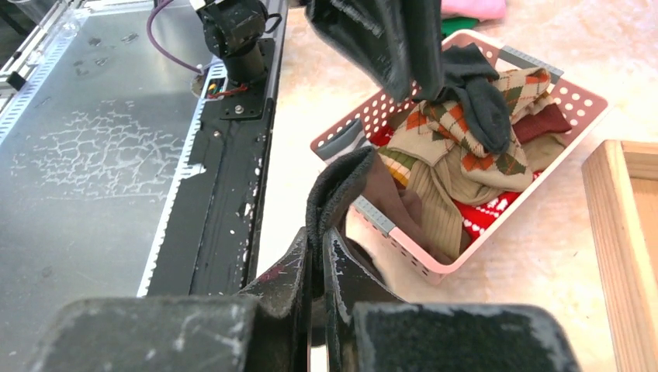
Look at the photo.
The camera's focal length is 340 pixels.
[INFO] depth at point 65,131: 562 mm
[INFO] larger camera distance point 493,243 or point 609,60: Point 609,60
[INFO] point 65,131 / point 493,243 distance: 679 mm
